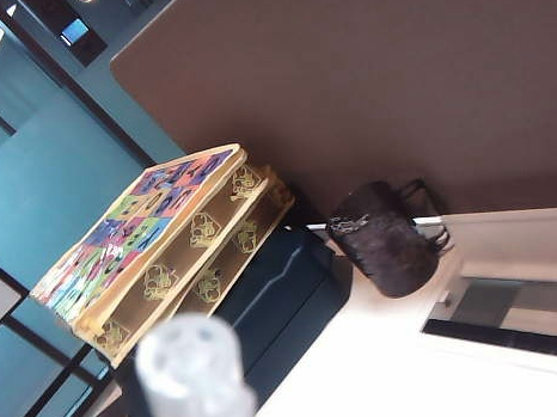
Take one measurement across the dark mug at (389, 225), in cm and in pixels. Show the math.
True size ≈ 11.6 cm
Edge pixels: (358, 188), (431, 275)
Size in pixels = sqrt((431 - 358)^2 + (275 - 188)^2) = 114 px
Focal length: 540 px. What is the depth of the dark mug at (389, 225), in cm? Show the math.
Distance = focal length * true size / size in pixels = 540 * 11.6 / 114 = 54.9 cm
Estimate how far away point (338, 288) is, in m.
0.610
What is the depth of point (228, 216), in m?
0.609
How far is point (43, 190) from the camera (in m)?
2.755
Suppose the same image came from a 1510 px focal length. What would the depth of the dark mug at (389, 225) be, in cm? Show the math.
Distance = focal length * true size / size in pixels = 1510 * 11.6 / 114 = 153.6 cm
